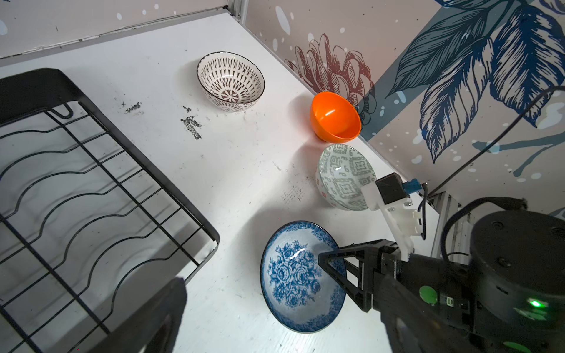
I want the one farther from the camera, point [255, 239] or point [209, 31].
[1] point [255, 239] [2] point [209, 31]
2
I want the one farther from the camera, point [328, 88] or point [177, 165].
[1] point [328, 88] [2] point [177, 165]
1
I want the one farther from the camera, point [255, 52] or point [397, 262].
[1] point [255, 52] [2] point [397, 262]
1
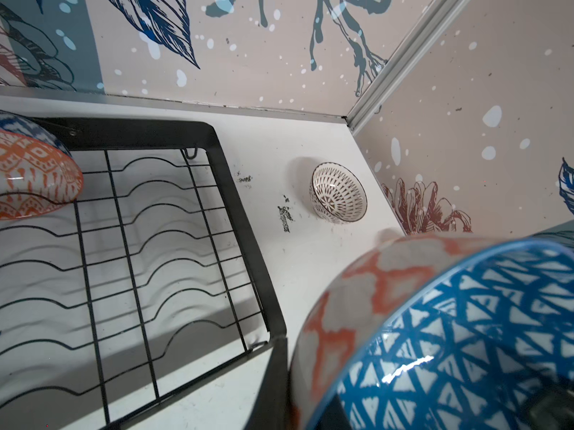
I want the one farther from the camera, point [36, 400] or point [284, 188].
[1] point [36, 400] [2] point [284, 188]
2
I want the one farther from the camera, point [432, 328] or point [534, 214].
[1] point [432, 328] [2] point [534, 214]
2
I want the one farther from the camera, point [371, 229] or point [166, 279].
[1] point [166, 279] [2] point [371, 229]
2
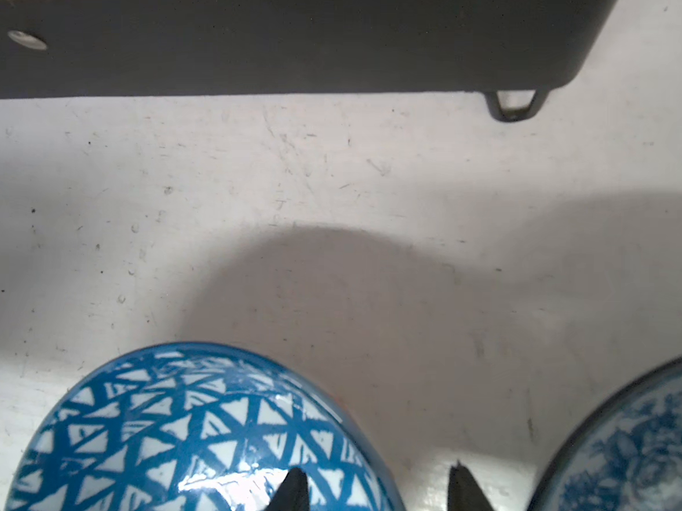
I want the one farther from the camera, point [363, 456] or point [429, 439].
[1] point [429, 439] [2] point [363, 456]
1
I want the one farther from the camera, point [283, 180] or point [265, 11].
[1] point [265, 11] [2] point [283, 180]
2
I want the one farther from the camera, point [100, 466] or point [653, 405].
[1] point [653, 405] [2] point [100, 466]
2
